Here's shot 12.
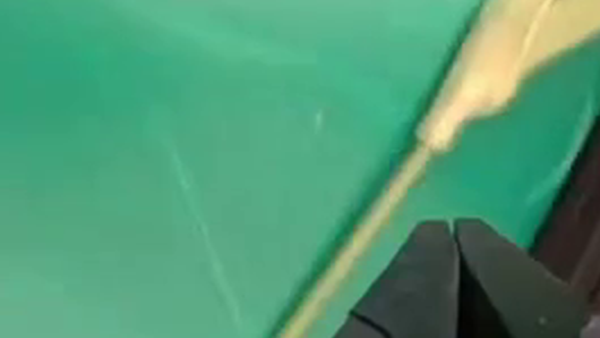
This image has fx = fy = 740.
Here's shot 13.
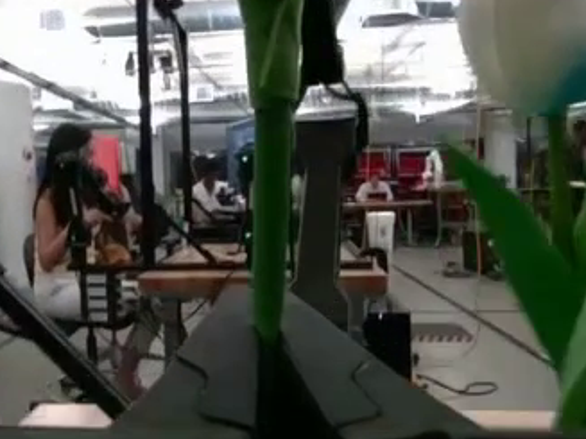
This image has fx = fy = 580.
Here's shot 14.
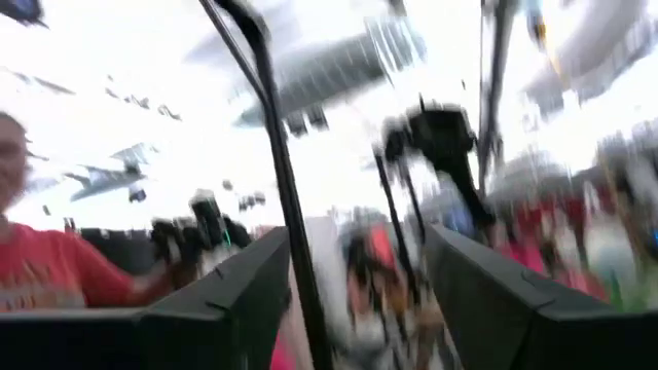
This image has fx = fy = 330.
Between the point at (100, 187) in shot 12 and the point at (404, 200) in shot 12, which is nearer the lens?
The point at (100, 187) in shot 12 is nearer.

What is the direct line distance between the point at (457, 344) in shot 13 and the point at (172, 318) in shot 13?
266.2 cm

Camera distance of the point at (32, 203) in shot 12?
Around 15.0 cm.

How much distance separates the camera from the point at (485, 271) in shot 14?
Close to 7.4 cm.

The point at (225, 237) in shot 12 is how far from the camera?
Approximately 17.0 cm.

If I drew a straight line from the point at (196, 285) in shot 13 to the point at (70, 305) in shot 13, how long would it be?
Roughly 84.2 cm in a straight line.

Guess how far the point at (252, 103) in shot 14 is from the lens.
304.3 cm or so.

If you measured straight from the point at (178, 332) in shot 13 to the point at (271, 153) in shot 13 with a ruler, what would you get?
About 182.9 cm.

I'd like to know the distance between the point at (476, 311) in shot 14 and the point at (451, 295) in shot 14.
Approximately 1.1 cm.

